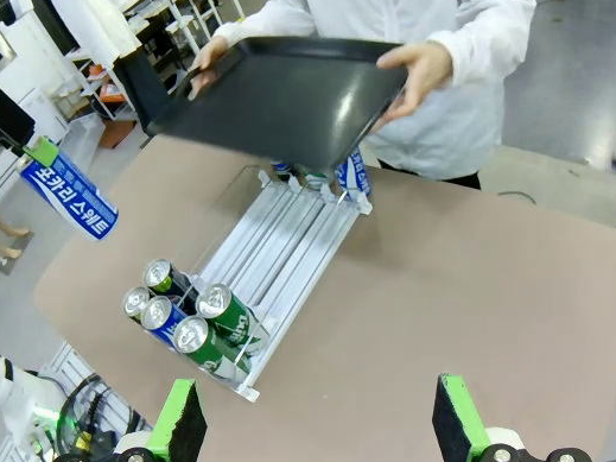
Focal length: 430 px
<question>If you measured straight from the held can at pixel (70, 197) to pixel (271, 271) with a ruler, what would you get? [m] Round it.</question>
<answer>0.37 meters.</answer>
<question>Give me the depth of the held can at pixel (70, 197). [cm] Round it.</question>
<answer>42 centimeters.</answer>
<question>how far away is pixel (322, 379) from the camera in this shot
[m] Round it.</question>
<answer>0.58 meters.</answer>
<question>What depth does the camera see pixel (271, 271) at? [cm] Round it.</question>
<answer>72 centimeters.</answer>
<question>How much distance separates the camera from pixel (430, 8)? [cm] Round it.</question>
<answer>59 centimeters.</answer>
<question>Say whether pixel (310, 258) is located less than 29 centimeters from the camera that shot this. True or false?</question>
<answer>False.</answer>
